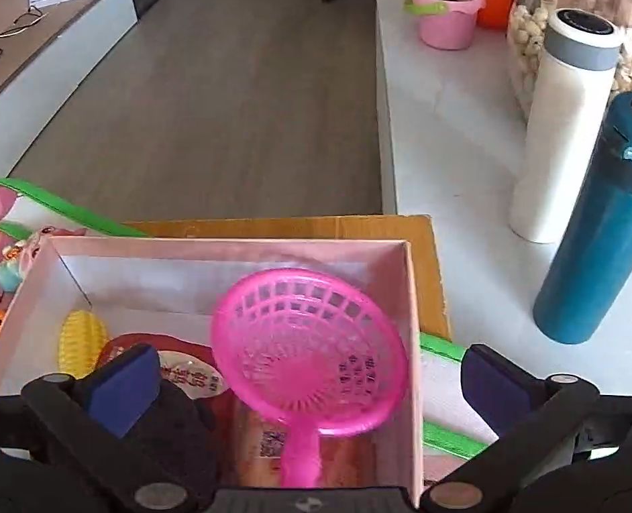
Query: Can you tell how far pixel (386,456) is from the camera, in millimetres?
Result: 191 mm
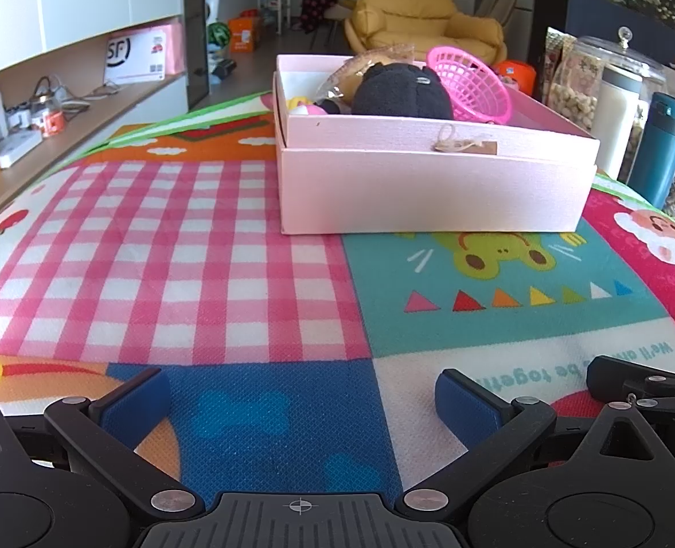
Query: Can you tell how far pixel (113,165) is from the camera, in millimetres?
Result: 288 mm
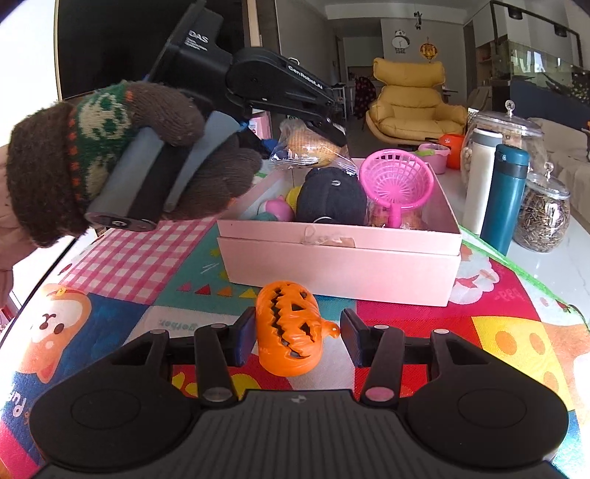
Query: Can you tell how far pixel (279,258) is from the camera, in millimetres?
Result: 223 mm
